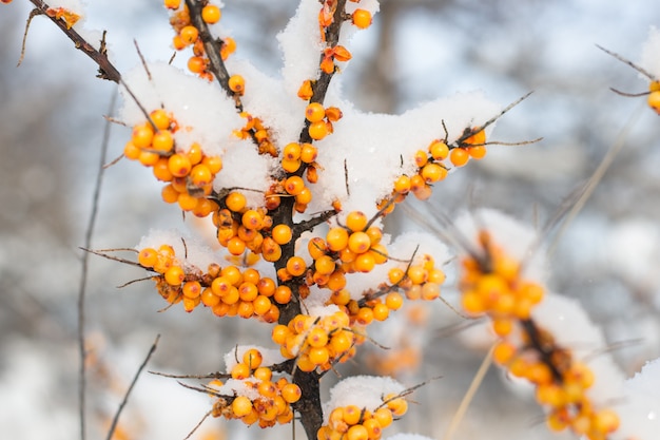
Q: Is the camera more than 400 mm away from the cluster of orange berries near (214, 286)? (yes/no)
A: No.
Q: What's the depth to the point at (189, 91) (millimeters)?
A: Its depth is about 274 mm.
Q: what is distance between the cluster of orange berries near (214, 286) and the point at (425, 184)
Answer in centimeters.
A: Looks like 9.0 cm.
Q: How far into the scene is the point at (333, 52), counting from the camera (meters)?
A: Somewhere near 0.292 m.
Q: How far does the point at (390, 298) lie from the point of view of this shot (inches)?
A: That's 12.1 in.
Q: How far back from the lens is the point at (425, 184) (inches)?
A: About 12.0 in from the camera.
